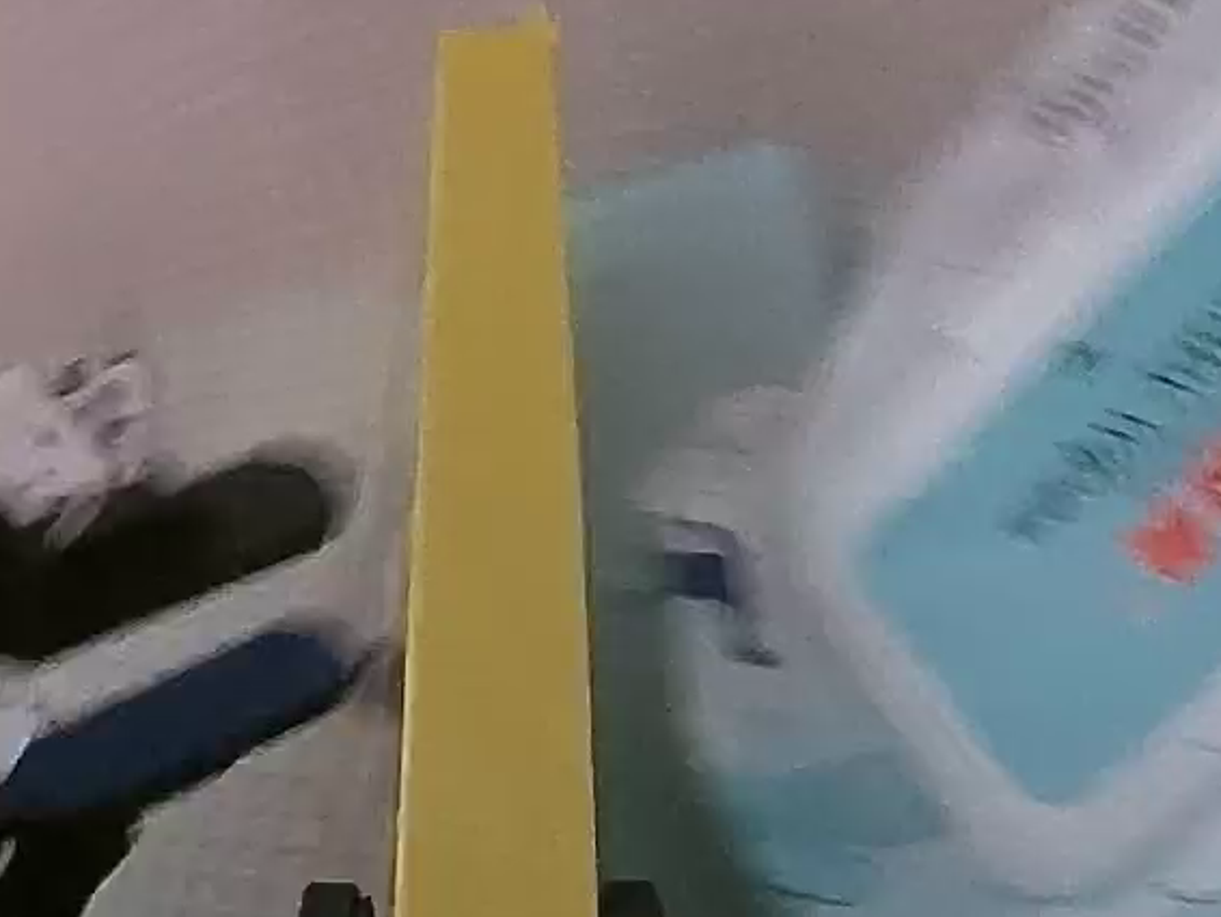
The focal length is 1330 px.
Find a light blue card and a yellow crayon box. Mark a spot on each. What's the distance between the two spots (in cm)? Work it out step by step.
Light blue card: at (695, 238), depth ≈ 28.6 cm
Yellow crayon box: at (490, 605), depth ≈ 13.2 cm
Offset in the image plane ≈ 9.0 cm
Depth offset = 28.6 - 13.2 = 15.4 cm
Distance = sqrt(offset in the image plane^2 + depth offset^2) = sqrt(9.0^2 + 15.4^2) = 17.8 cm
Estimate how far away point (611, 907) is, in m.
0.117
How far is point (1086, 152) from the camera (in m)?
0.150
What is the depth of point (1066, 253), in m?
0.148
